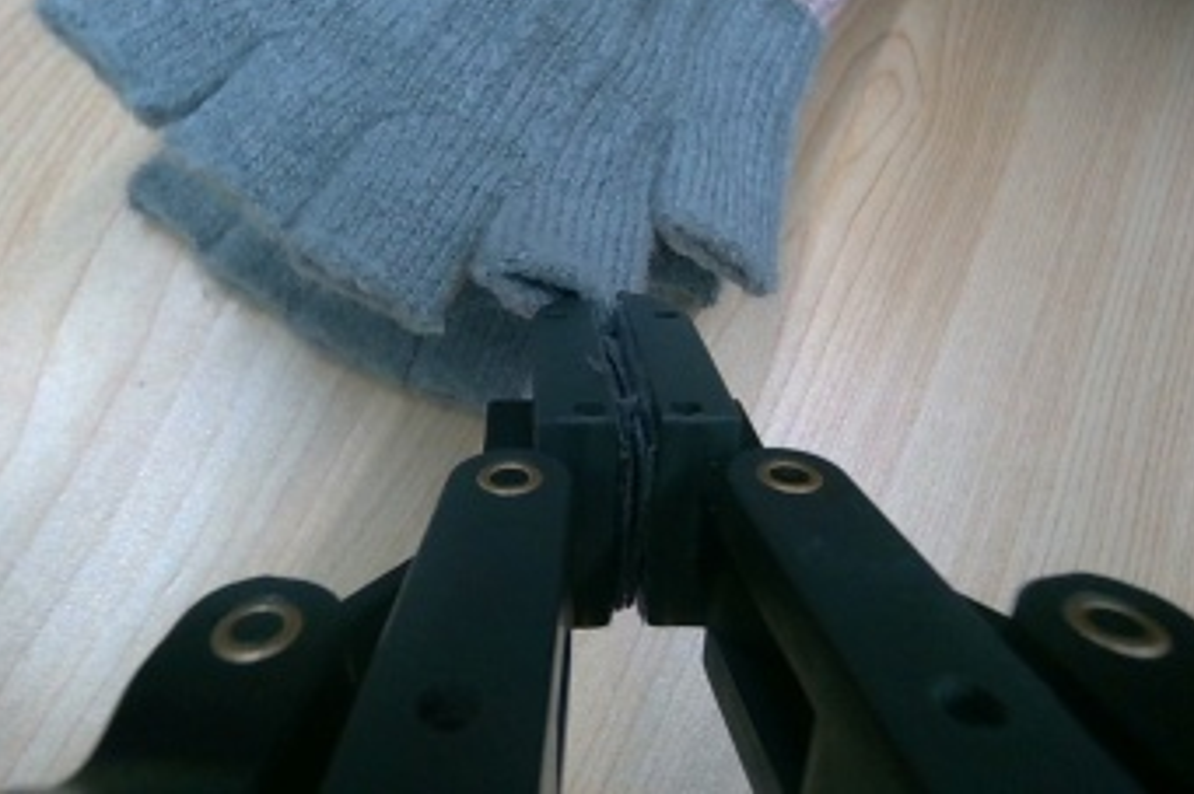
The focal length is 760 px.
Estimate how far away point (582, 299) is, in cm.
11.1
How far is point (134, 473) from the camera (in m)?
0.138
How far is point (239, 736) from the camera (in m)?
0.051
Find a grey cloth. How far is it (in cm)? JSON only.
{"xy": [484, 131], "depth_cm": 12.3}
